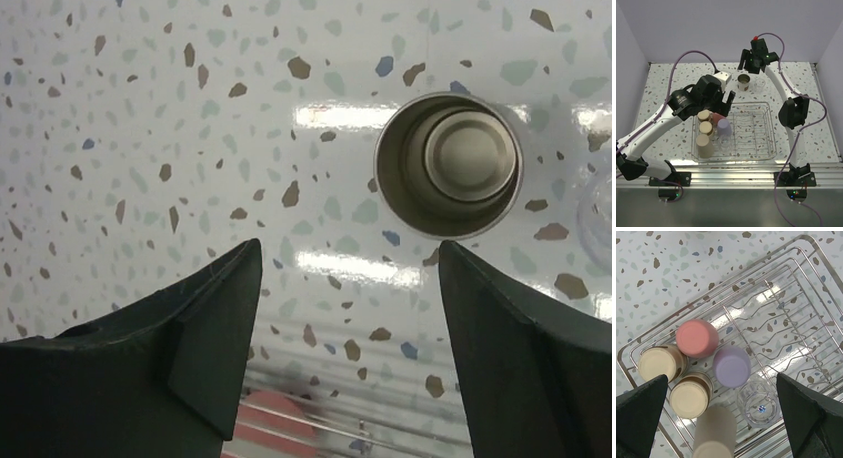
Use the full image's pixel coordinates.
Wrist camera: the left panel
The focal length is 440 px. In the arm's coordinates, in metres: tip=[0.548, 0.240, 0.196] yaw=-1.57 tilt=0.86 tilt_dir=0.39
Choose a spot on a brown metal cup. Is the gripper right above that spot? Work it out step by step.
Brown metal cup: pixel (447, 163)
Where the gripper would land: (427, 212)
Gap right in the picture ≈ 0.003 m
Gap up in the picture ≈ 0.027 m
Picture right, in the arm's axes = (cos(yaw), sin(yaw)) = (cos(-1.57), sin(-1.57)) = (0.001, -1.000)
Picture up, in the arm's axes = (-sin(yaw), cos(yaw)) = (1.000, 0.001)
Move = gap right · picture right + gap up · picture up = 0.003 · (0.001, -1.000) + 0.027 · (1.000, 0.001) = (0.027, -0.003) m
Target = tip + move = (0.548, 0.240) + (0.027, -0.003) = (0.575, 0.237) m
Length of the move = √(0.027² + (-0.003)²) = 0.027 m
Lined up (within 0.02 m)? 0.027 ≥ 0.02, so no
